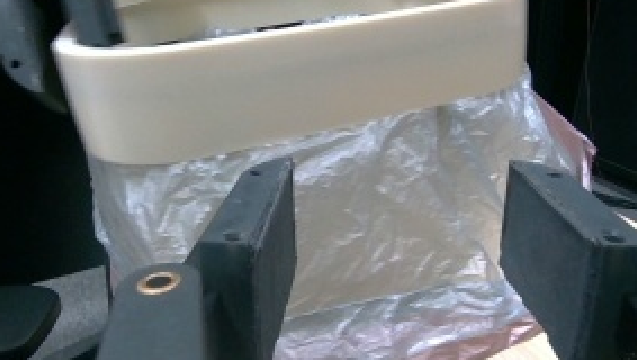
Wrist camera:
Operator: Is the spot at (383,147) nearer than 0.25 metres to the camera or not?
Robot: Yep.
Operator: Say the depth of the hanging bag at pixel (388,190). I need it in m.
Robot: 0.168 metres.
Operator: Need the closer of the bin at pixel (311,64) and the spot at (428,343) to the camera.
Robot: The bin at pixel (311,64).
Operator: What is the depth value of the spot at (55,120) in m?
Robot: 1.275 metres.
